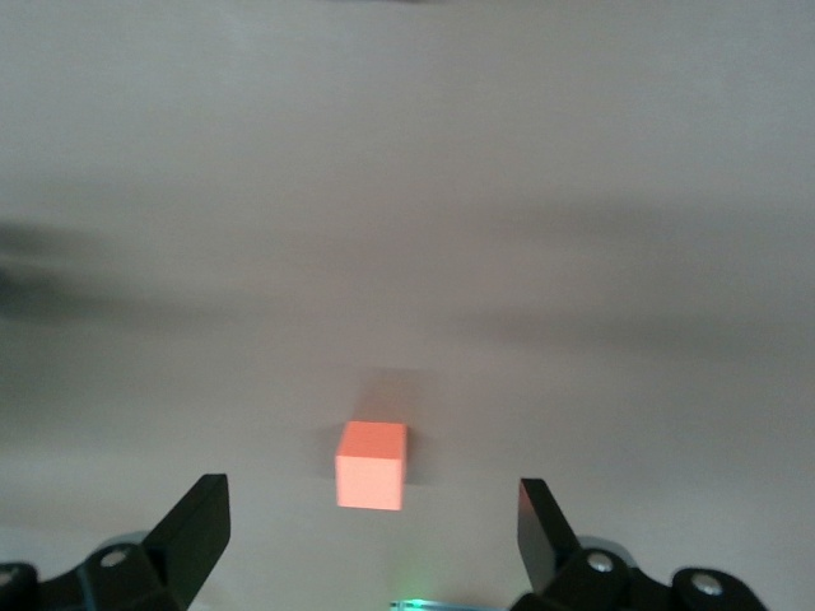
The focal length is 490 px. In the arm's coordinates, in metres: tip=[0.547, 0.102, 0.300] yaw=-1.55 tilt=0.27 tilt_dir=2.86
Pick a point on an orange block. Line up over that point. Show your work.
Orange block: pixel (372, 452)
Where the gripper would land: (422, 251)
Error right in the picture ≈ -0.046 m
Error up in the picture ≈ -0.190 m
Picture right, in the arm's axes = (cos(yaw), sin(yaw)) = (cos(-1.55), sin(-1.55)) = (0.021, -1.000)
Picture up, in the arm's axes = (-sin(yaw), cos(yaw)) = (1.000, 0.021)
Move = error right · picture right + error up · picture up = -0.046 · (0.021, -1.000) + (-0.190) · (1.000, 0.021) = (-0.191, 0.042) m
New position = tip + move = (0.547, 0.102) + (-0.191, 0.042) = (0.356, 0.144) m
Length of the move = √((-0.191)² + 0.042²) = 0.196 m
Lined up before moving (within 0.02 m)? 0.196 ≥ 0.02, so no
